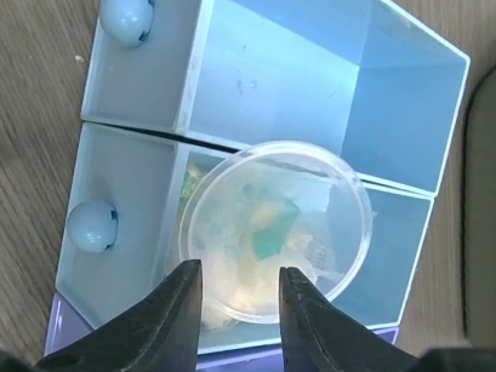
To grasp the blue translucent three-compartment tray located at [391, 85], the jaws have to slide right.
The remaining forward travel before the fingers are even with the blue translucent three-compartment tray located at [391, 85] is 15 cm.
